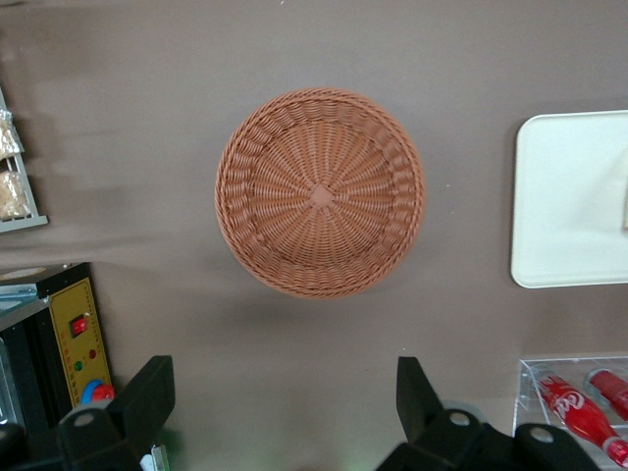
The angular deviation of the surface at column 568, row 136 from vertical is 89 deg.
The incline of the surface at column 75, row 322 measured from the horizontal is 89 deg.
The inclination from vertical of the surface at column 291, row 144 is 89 deg.
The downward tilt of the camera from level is 80 deg.
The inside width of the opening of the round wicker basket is 274mm.
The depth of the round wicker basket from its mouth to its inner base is 43mm.
